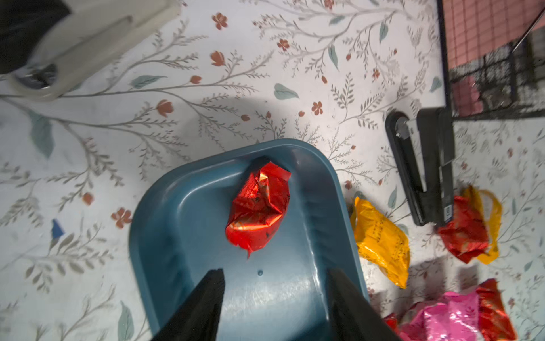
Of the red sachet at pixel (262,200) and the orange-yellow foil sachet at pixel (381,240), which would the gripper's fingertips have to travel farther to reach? The orange-yellow foil sachet.
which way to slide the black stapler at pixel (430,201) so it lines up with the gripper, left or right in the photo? Left.
